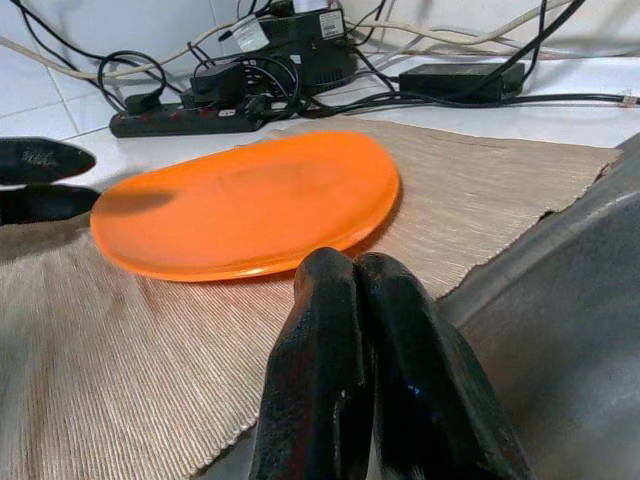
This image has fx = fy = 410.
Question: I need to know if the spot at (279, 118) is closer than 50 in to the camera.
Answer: yep

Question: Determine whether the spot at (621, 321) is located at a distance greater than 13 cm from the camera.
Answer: yep

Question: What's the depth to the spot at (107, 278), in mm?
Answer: About 249 mm from the camera.

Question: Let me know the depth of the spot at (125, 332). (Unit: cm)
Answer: That's 20 cm.

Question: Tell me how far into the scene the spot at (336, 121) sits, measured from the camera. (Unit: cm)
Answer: It's about 47 cm away.

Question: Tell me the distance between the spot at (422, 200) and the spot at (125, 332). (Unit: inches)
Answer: Estimated: 7 in.

